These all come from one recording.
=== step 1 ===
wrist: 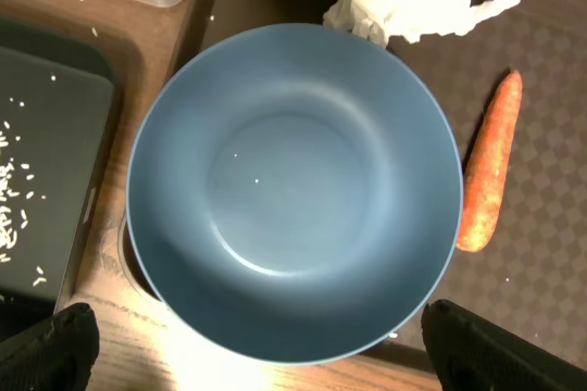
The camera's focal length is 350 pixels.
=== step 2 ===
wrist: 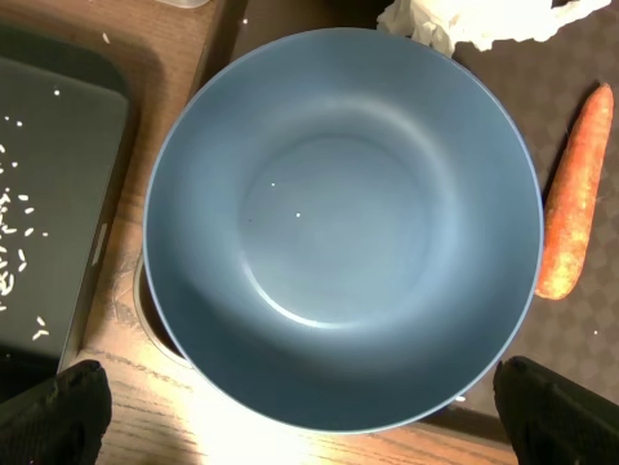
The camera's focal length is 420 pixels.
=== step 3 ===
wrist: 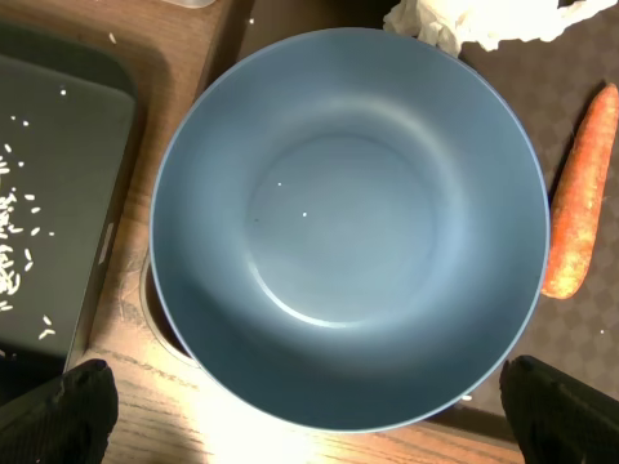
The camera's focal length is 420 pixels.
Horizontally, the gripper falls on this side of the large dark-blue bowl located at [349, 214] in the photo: left
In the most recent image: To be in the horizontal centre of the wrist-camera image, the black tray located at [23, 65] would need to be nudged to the right.
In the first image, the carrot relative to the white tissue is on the right.
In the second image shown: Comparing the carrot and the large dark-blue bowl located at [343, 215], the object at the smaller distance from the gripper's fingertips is the large dark-blue bowl.
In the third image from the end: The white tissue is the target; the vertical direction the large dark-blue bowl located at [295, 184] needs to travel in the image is up.
